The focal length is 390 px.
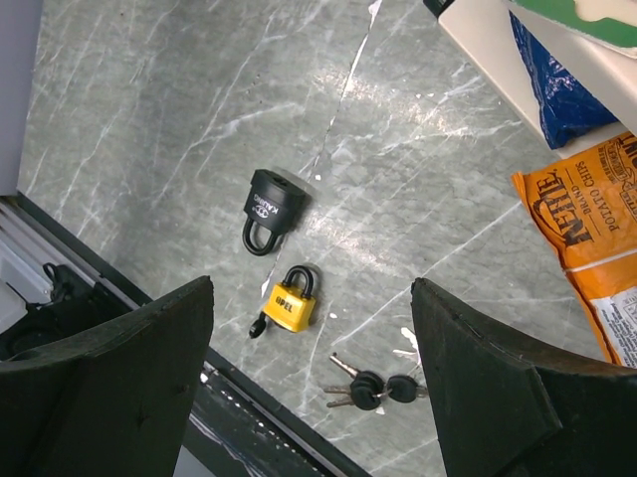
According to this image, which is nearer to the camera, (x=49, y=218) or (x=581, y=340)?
(x=581, y=340)

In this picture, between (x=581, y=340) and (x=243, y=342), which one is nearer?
(x=581, y=340)

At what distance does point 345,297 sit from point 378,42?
0.799 feet

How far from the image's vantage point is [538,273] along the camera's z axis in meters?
0.316

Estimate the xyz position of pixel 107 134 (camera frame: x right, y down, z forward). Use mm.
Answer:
(-298, -139, 531)

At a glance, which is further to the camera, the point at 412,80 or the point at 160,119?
the point at 160,119

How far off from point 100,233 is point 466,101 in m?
0.517

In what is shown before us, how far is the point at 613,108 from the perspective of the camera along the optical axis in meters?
0.109

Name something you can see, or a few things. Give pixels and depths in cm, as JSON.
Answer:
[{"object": "orange snack bag", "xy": [586, 238], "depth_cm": 24.8}, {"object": "black padlock", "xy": [271, 207], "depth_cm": 39.2}, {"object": "yellow padlock", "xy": [291, 307], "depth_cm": 39.5}]

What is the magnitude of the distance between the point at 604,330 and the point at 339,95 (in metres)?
0.285

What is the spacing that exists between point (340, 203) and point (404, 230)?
6.9 centimetres

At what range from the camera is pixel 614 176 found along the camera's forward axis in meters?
0.239

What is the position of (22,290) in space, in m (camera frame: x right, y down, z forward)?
(-0.532, 0.095, 0.678)

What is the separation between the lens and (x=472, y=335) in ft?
0.291

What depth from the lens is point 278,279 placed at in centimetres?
43.2

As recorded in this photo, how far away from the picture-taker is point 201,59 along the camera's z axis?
44.4 cm

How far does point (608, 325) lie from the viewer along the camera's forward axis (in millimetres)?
248

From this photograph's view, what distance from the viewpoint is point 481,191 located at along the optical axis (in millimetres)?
328
